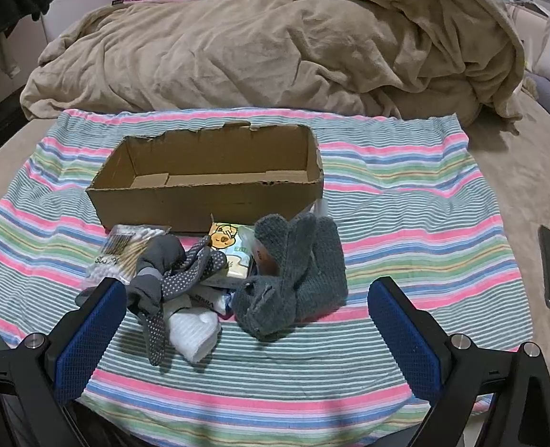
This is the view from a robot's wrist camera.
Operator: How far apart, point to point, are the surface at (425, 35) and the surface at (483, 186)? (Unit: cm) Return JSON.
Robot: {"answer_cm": 27}
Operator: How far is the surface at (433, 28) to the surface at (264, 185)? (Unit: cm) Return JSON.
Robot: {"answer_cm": 41}
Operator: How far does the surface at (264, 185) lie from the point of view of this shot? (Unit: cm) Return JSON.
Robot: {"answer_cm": 27}
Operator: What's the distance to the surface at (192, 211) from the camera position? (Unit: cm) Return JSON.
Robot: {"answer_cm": 29}
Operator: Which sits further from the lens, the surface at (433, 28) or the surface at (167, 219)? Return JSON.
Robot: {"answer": "surface at (433, 28)"}
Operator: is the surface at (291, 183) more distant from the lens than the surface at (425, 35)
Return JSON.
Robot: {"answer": false}
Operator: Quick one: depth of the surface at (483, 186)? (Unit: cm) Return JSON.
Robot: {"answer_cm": 36}
